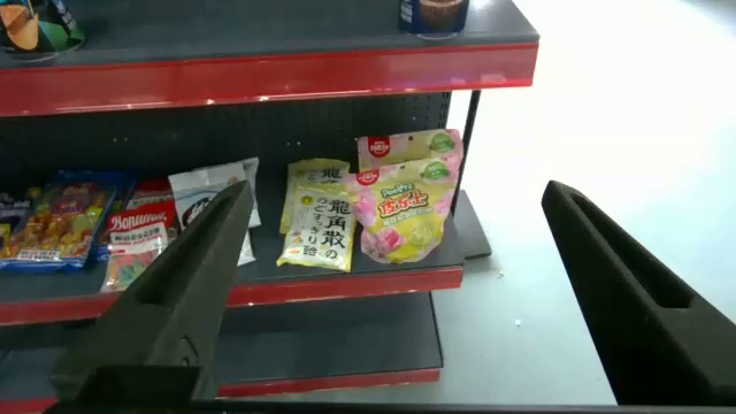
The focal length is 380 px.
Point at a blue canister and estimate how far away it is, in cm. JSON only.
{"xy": [432, 18], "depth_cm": 34.9}
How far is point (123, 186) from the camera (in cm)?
79.5
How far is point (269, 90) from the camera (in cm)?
36.2
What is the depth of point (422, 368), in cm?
98.1
